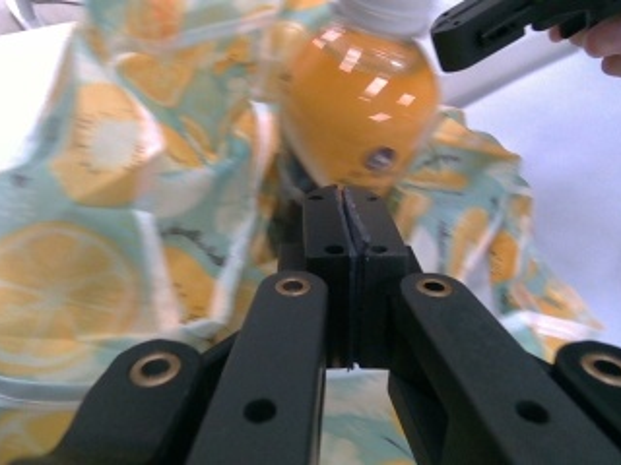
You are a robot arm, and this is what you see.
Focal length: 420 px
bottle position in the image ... (361, 107)
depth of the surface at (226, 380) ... 0.055 metres
